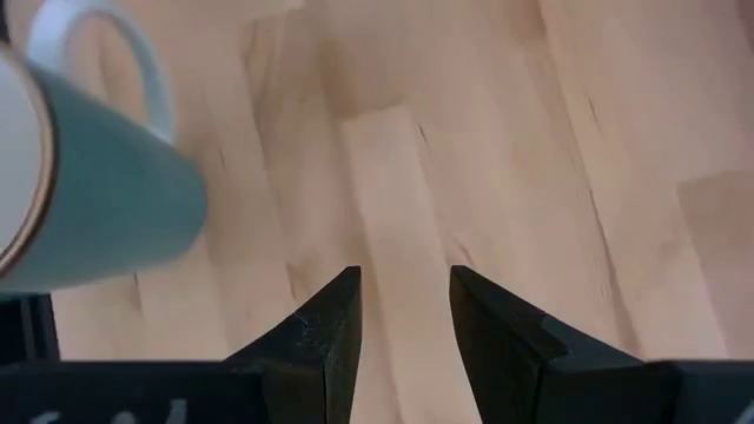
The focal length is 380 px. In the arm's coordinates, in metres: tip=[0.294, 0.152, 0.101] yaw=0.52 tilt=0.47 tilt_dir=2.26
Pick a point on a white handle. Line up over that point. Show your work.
White handle: pixel (43, 46)
Where the gripper would land: (408, 266)
Error right in the picture ≈ -0.133 m
Error up in the picture ≈ 0.082 m
Picture right, in the arm's axes = (cos(yaw), sin(yaw)) = (cos(0.52), sin(0.52)) = (0.868, 0.497)
Picture up, in the arm's axes = (-sin(yaw), cos(yaw)) = (-0.497, 0.868)
Move = error right × picture right + error up × picture up = -0.133 × (0.868, 0.497) + 0.082 × (-0.497, 0.868) = (-0.156, 0.005) m
Target = tip + move = (0.294, 0.152) + (-0.156, 0.005) = (0.138, 0.157) m
Distance to move = √((-0.156)² + 0.005²) = 0.156 m
Lined up before moving (within 0.02 m)? 0.156 ≥ 0.02, so no
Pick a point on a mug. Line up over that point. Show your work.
Mug: pixel (103, 198)
Where the gripper would land: (408, 266)
Error right in the picture ≈ -0.113 m
Error up in the picture ≈ 0.027 m
Picture right, in the arm's axes = (cos(yaw), sin(yaw)) = (cos(0.52), sin(0.52)) = (0.868, 0.497)
Picture up, in the arm's axes = (-sin(yaw), cos(yaw)) = (-0.497, 0.868)
Move = error right × picture right + error up × picture up = -0.113 × (0.868, 0.497) + 0.027 × (-0.497, 0.868) = (-0.112, -0.033) m
Target = tip + move = (0.294, 0.152) + (-0.112, -0.033) = (0.182, 0.119) m
Distance to move = √((-0.112)² + (-0.033)²) = 0.117 m
Lined up before moving (within 0.02 m)? 0.117 ≥ 0.02, so no
